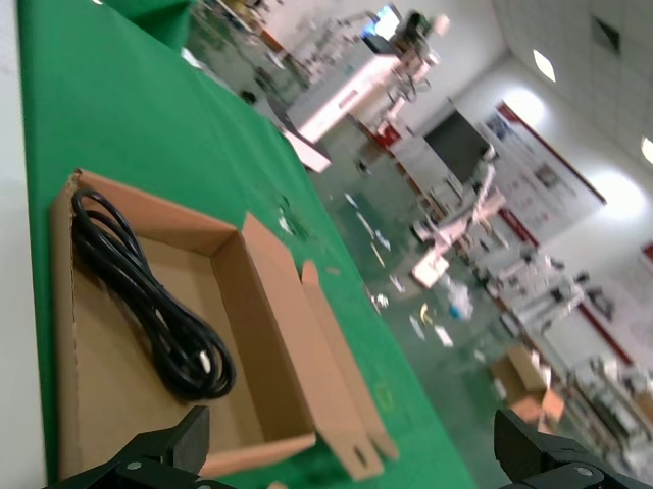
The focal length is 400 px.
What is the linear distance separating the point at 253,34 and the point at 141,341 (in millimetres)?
5834

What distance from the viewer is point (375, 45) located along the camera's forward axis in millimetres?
2917

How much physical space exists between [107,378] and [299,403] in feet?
0.523

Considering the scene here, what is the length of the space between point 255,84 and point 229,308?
4395mm

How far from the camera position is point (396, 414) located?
1.914ft

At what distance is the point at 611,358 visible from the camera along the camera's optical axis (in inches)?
224.95

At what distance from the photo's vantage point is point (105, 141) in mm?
457

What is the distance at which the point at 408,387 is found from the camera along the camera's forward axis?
668 mm

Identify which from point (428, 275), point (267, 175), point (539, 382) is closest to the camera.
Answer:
point (267, 175)

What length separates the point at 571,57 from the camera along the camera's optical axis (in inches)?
218.30

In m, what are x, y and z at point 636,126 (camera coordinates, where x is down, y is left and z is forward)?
(-1.650, -4.205, 5.404)

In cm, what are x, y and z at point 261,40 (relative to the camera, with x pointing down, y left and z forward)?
(-292.1, 94.3, 559.6)

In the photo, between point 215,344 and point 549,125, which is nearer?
point 215,344

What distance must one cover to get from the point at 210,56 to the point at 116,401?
4112 millimetres

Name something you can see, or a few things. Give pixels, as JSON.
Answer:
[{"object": "cord", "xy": [153, 301]}]

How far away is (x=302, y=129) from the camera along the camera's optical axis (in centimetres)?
306.9

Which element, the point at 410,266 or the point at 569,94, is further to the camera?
the point at 569,94

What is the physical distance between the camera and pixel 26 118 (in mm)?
381
